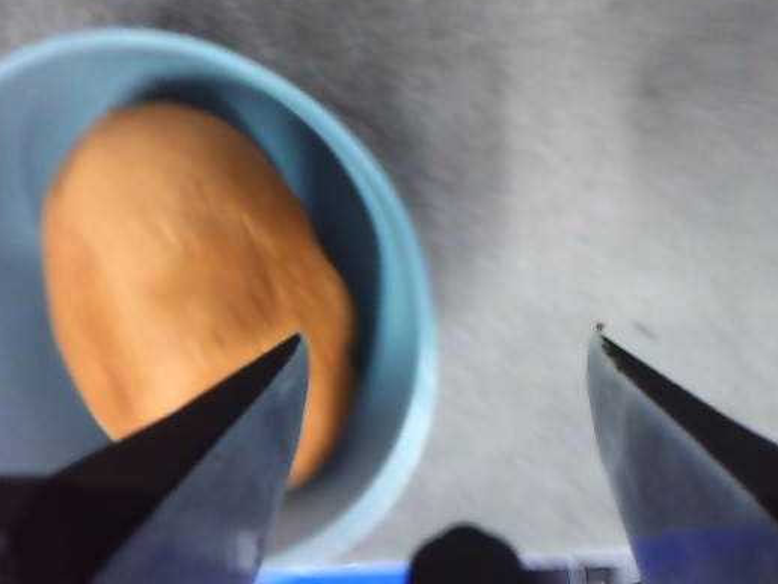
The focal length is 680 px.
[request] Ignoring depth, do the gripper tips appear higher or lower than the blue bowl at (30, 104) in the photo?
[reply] Lower
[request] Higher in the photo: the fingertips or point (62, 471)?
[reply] The fingertips
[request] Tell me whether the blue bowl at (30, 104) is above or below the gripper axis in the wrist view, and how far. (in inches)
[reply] Up 1.6 inches
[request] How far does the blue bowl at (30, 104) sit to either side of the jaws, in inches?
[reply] Left 3.7 inches
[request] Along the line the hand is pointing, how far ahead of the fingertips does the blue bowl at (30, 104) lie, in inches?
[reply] Approx. 1.3 inches
